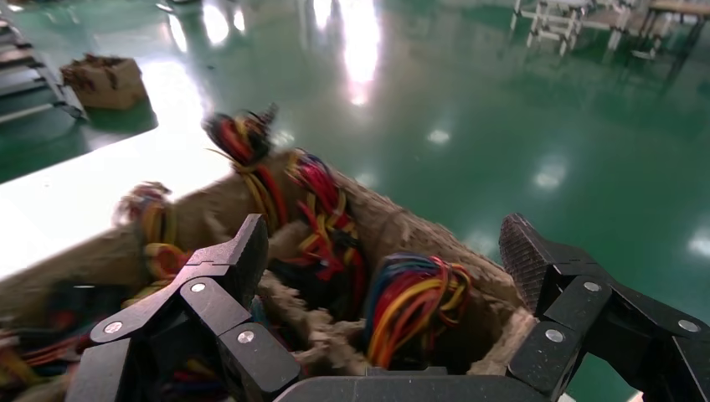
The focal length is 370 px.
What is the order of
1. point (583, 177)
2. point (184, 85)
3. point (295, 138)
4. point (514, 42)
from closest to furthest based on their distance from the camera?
point (583, 177), point (295, 138), point (184, 85), point (514, 42)

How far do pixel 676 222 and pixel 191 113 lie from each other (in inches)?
110.72

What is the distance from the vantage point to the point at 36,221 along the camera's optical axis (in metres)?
0.684

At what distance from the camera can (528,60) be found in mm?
3222

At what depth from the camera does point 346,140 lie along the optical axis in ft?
7.253

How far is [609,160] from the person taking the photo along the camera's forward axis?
2039mm

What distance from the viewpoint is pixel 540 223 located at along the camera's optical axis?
1654 millimetres

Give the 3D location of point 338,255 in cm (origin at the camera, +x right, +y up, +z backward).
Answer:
(-1.6, -4.2, -30.1)

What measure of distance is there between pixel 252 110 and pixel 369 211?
2.441 m

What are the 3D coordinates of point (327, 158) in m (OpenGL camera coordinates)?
(-0.168, 0.262, -2.064)

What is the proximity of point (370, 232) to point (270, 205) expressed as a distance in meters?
0.104

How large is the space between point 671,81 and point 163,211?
3787mm

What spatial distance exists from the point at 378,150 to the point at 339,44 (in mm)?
1946

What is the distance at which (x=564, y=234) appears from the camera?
5.264 feet

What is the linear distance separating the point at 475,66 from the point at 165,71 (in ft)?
8.670

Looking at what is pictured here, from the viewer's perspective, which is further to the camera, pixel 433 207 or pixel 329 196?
pixel 433 207

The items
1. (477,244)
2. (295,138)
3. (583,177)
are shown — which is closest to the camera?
(477,244)

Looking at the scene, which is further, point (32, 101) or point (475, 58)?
point (475, 58)

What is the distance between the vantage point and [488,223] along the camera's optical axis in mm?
1655

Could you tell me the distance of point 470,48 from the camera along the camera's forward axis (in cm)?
345.9

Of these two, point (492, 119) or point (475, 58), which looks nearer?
point (492, 119)

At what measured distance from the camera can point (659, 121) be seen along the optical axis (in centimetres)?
237.8

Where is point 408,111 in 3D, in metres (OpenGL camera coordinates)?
(0.343, 0.635, -2.484)
